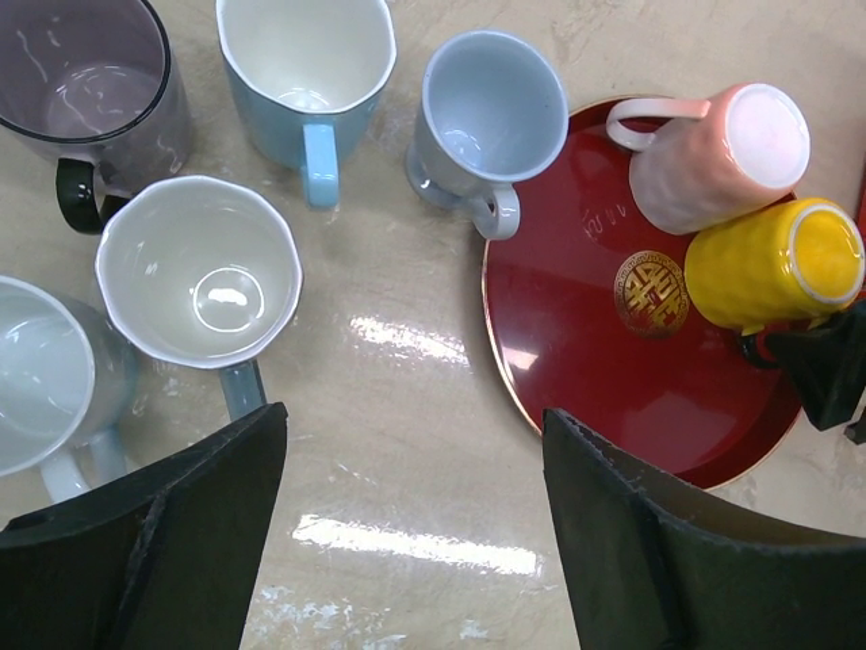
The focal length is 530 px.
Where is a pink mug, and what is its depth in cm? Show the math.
Position in the image: (732, 149)
Endpoints: (700, 101), (729, 218)
Size in pixels = √((729 - 700)² + (218 - 101)²) = 121 px
Real size ≈ 8.3 cm
Depth = focal length · real size / size in pixels = 530 · 8.3 / 121 = 36.4 cm
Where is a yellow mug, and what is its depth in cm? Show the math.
Position in the image: (782, 263)
Endpoints: (762, 210), (787, 320)
Size in pixels = √((787 - 762)² + (320 - 210)²) = 113 px
Real size ≈ 7.9 cm
Depth = focal length · real size / size in pixels = 530 · 7.9 / 113 = 37.1 cm
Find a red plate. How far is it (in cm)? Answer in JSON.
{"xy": [600, 337], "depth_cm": 39.9}
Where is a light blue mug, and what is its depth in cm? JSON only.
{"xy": [307, 64], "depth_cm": 26.0}
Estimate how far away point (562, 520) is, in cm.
12.3
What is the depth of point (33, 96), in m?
0.282
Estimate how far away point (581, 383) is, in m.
0.391
